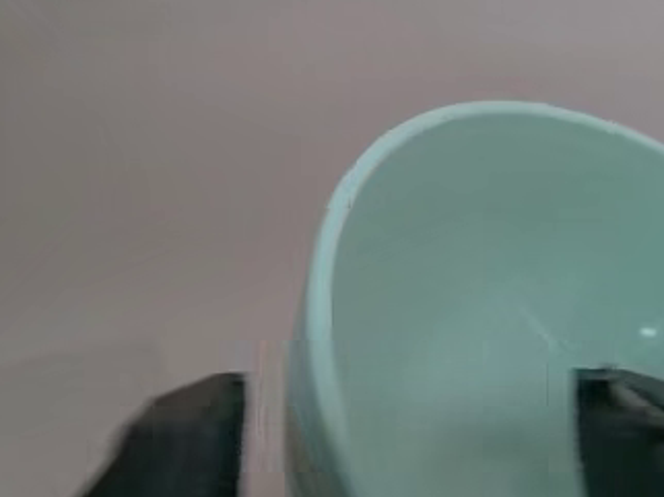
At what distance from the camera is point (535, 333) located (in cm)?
16.5

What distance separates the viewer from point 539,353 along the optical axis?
0.541 ft

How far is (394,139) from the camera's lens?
0.406 ft

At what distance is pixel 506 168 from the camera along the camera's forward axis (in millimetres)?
149

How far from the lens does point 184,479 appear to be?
0.072 m

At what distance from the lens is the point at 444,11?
0.285m

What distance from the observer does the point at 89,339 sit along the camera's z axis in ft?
0.637

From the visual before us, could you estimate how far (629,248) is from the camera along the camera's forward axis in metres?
0.164

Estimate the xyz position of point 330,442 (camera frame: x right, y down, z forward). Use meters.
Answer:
(0.000, 0.021, 0.088)

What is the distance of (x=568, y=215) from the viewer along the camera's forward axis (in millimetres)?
160
